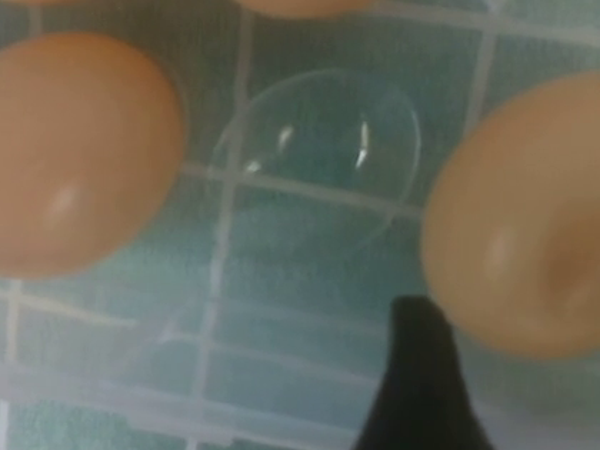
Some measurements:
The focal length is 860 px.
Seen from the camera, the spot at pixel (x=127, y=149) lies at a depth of 15.2 cm.
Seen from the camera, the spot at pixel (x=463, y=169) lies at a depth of 14.0 cm.
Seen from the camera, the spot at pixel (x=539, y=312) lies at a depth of 13.5 cm.
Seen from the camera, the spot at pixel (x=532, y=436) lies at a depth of 17.9 cm.
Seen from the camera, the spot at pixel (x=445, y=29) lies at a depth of 16.6 cm.
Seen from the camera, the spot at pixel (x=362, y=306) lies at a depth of 18.2 cm.
